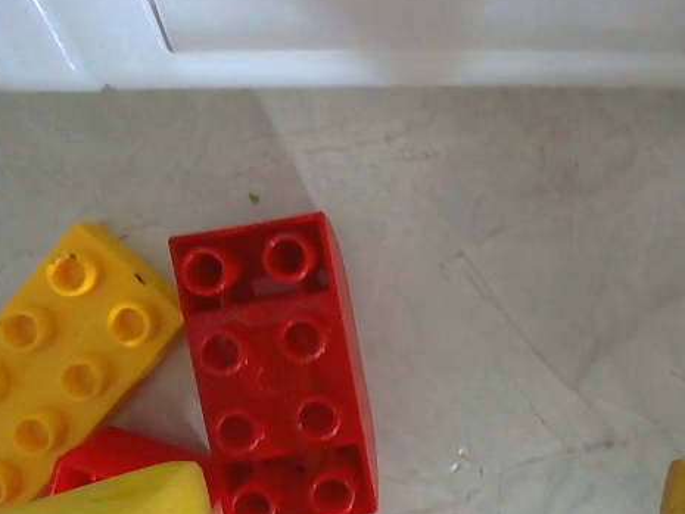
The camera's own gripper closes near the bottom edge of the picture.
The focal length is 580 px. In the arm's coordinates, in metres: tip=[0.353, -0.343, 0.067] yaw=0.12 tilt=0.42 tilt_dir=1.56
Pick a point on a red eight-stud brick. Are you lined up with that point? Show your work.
Red eight-stud brick: at (273, 368)
Where the gripper would land: (420, 416)
Error right in the picture ≈ -0.030 m
Error up in the picture ≈ 0.016 m
Picture right, in the arm's axes = (cos(yaw), sin(yaw)) = (cos(0.12), sin(0.12)) = (0.993, 0.120)
Picture up, in the arm's axes = (-sin(yaw), cos(yaw)) = (-0.120, 0.993)
Move = error right × picture right + error up × picture up = -0.030 × (0.993, 0.120) + 0.016 × (-0.120, 0.993) = (-0.032, 0.012) m
Target = tip + move = (0.353, -0.343) + (-0.032, 0.012) = (0.321, -0.331) m
Length of the move = √((-0.032)² + 0.012²) = 0.034 m
Lined up (within 0.02 m)? 0.034 ≥ 0.02, so no
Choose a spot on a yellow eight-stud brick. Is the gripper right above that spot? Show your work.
Yellow eight-stud brick: at (55, 363)
Where the gripper would land: (420, 416)
Error right in the picture ≈ -0.079 m
Error up in the picture ≈ 0.016 m
Picture right, in the arm's axes = (cos(yaw), sin(yaw)) = (cos(0.12), sin(0.12)) = (0.993, 0.120)
Picture up, in the arm's axes = (-sin(yaw), cos(yaw)) = (-0.120, 0.993)
Move = error right × picture right + error up × picture up = -0.079 × (0.993, 0.120) + 0.016 × (-0.120, 0.993) = (-0.080, 0.006) m
Target = tip + move = (0.353, -0.343) + (-0.080, 0.006) = (0.273, -0.337) m
Length of the move = √((-0.080)² + 0.006²) = 0.080 m
Lined up (within 0.02 m)? 0.080 ≥ 0.02, so no
